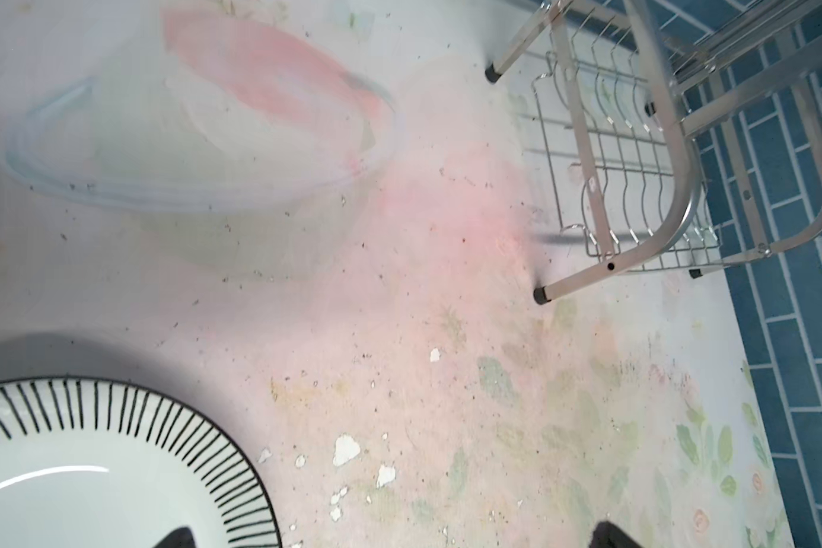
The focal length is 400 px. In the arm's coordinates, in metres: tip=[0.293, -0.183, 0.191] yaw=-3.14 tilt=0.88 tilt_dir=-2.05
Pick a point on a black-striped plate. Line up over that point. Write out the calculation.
Black-striped plate: at (8, 494)
Spot straight below the gripper: (252, 468)
Error right in the image: about -0.110 m
Error up in the image: about -0.006 m
Image right, in the arm's axes = (cos(yaw), sin(yaw)) = (cos(-3.14), sin(-3.14)) = (-1.000, -0.002)
Image up, in the arm's axes = (-sin(yaw), cos(yaw)) = (0.002, -1.000)
Move = error right * image right + error up * image up = -0.110 * (-1.000, -0.002) + (-0.006) * (0.002, -1.000) = (0.110, 0.006) m
New position = tip + move = (0.293, -0.183) + (0.110, 0.006) = (0.403, -0.177) m
Length of the move = sqrt(0.110^2 + 0.006^2) = 0.110 m
Lined up before the move (within 0.02 m)? 0.110 >= 0.02, so no
